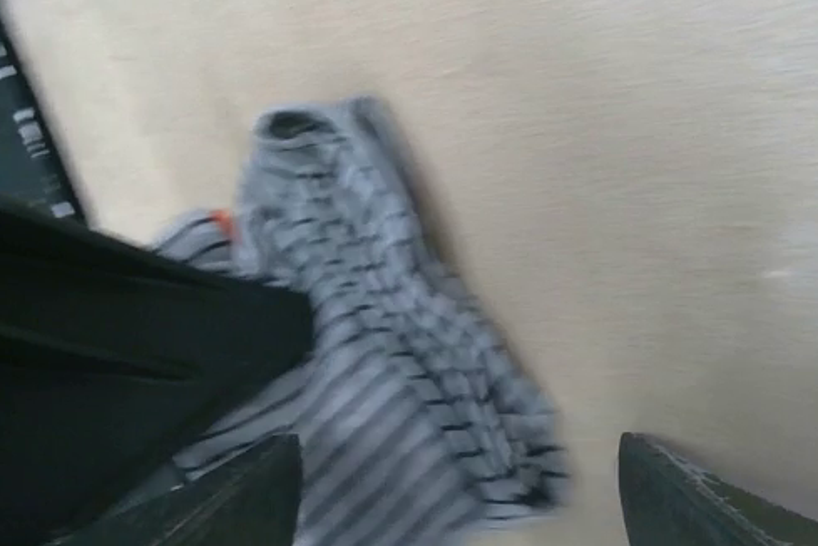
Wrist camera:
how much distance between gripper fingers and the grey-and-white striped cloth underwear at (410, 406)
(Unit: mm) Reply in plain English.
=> I'd put it at 22 mm.
